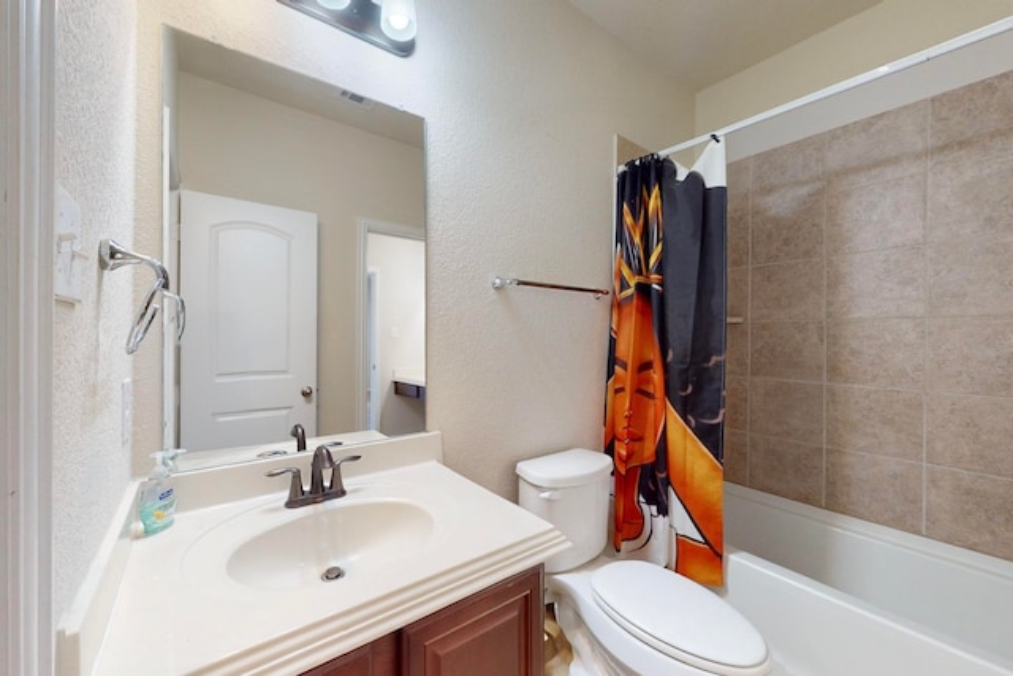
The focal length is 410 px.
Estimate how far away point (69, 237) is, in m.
0.465
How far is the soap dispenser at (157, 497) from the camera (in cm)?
83.1
